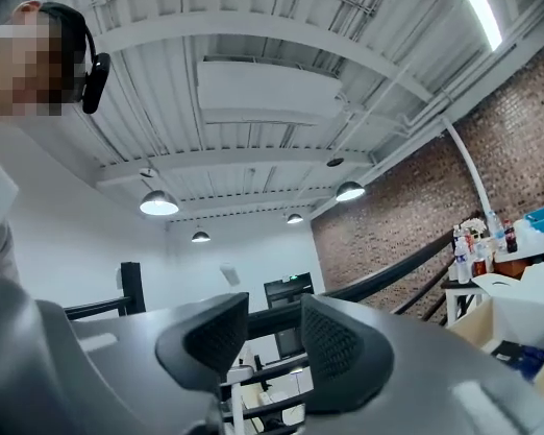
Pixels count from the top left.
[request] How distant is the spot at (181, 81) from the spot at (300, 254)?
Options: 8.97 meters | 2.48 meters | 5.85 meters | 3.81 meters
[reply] 5.85 meters
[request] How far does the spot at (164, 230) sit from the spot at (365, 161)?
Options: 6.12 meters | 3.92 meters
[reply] 6.12 meters
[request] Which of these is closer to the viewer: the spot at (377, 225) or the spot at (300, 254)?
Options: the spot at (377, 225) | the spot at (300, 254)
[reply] the spot at (377, 225)
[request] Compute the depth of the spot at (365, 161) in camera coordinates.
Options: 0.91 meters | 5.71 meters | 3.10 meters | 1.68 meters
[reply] 3.10 meters
